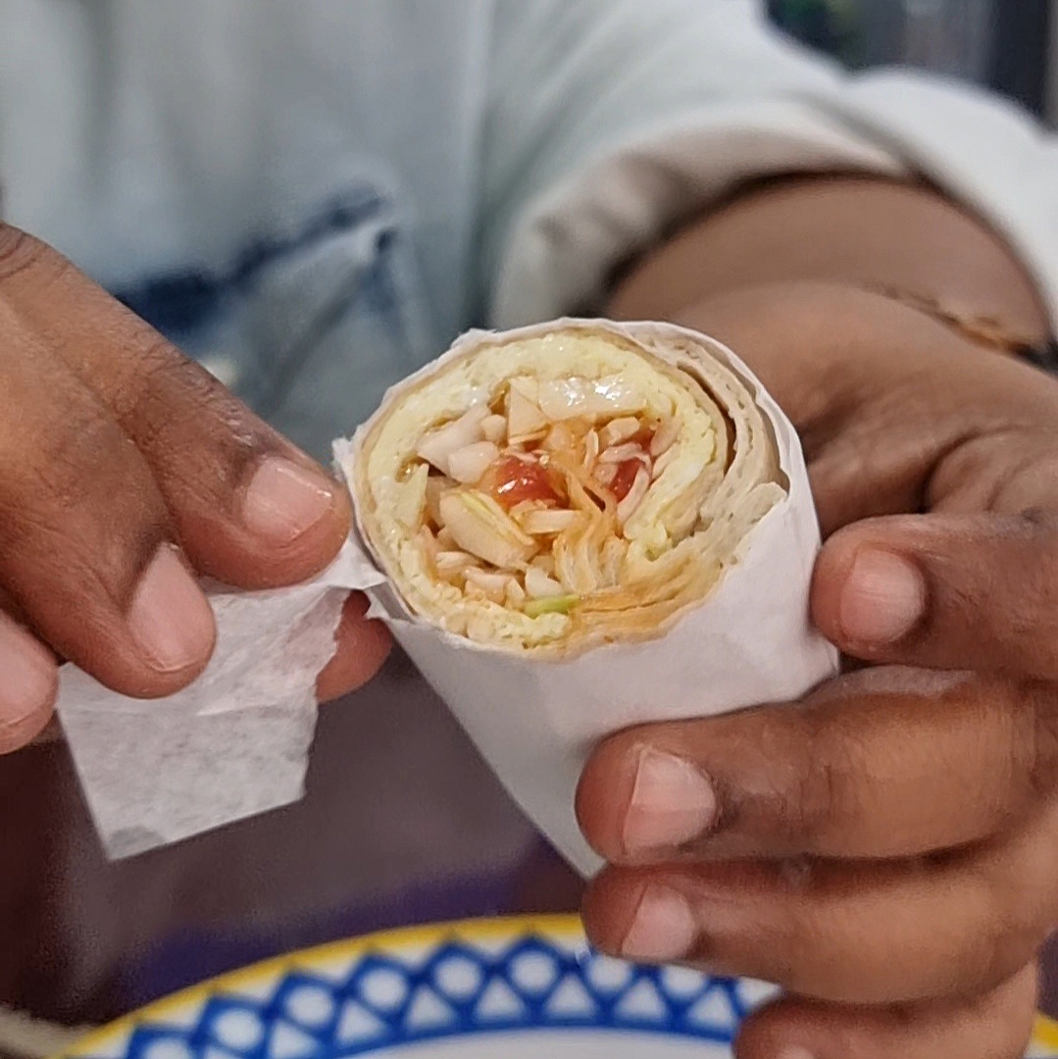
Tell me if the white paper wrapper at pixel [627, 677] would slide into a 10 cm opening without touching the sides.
Yes.
